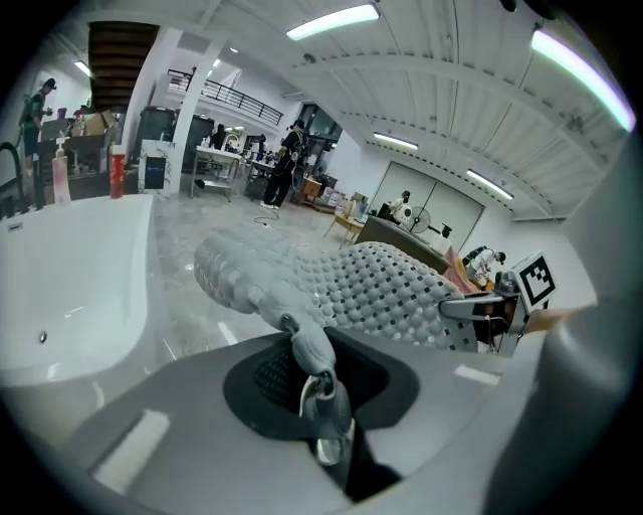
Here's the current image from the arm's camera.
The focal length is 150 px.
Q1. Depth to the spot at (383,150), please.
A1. 427.6 cm

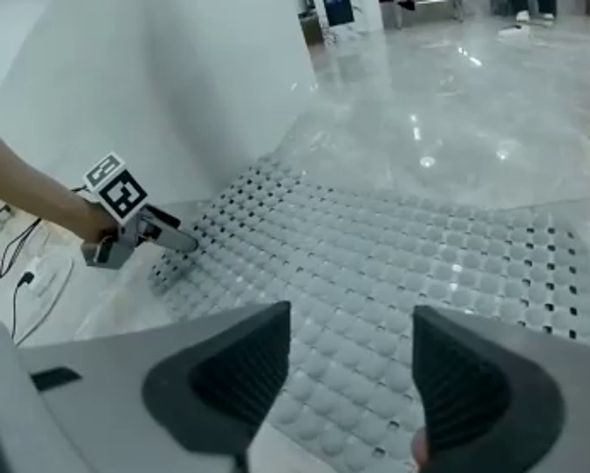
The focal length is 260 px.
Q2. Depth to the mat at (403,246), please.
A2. 33.3 cm

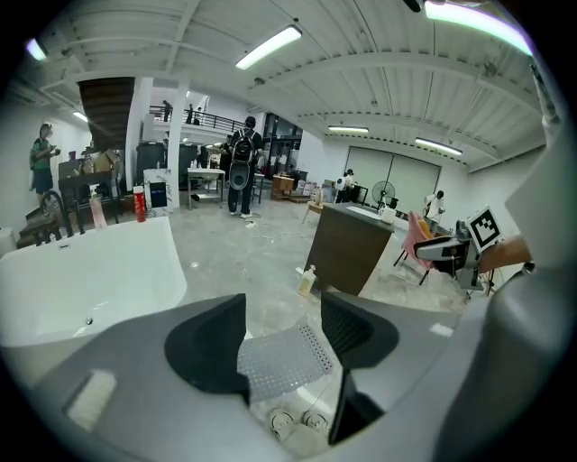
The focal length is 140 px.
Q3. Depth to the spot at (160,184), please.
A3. 173.9 cm

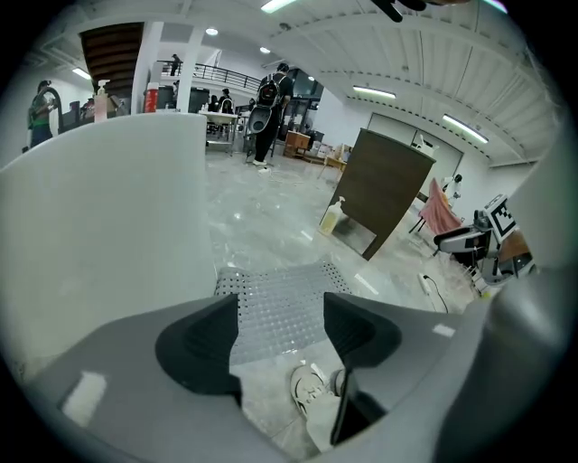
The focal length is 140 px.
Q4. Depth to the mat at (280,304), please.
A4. 52.3 cm

